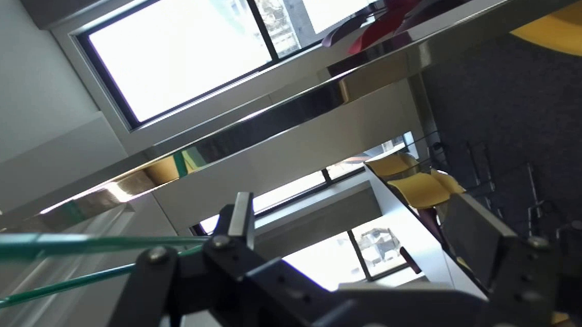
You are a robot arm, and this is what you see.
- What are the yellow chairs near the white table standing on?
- The dark floor
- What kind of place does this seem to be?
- It is an indoor room with windows, chairs and a dark floor.
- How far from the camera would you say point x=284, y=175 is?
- 12.4 ft
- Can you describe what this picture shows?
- A tilted view of a room with bright windows, a long shiny metal bar, yellow and red chairs, and blurry dark gripper parts with green strands in the foreground.
